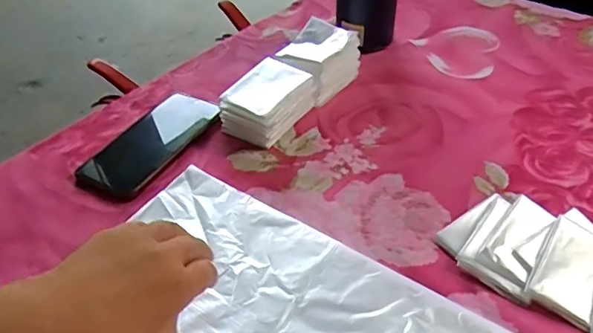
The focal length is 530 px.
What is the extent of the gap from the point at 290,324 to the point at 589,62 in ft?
1.642

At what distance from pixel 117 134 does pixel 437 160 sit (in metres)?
0.338

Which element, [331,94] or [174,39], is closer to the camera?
[331,94]

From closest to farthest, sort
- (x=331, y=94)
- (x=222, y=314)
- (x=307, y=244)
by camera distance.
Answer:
1. (x=222, y=314)
2. (x=307, y=244)
3. (x=331, y=94)

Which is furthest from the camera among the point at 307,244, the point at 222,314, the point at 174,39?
the point at 174,39

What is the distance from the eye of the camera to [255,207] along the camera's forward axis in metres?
0.484

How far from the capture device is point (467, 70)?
0.648 meters

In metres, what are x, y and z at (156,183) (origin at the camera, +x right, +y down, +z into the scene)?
(-0.136, 0.017, 0.515)

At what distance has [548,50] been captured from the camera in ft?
2.179

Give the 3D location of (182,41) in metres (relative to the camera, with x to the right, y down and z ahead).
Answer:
(-0.390, -0.425, 1.815)

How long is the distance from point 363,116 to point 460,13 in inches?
11.38

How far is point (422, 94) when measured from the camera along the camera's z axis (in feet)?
2.023

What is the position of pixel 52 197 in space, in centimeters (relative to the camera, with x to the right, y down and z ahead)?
(-22.7, 2.9, 49.5)

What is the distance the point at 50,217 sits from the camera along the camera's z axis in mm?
497

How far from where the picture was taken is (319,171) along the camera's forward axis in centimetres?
52.7

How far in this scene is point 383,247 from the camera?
1.499 ft

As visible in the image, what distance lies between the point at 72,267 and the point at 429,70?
491mm

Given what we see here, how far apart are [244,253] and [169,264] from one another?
0.482 feet

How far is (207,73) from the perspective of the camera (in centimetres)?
65.6

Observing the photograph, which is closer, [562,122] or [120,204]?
[120,204]

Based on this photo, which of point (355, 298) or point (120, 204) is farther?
point (120, 204)

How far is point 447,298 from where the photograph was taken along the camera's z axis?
415 millimetres

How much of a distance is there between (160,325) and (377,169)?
0.287 metres
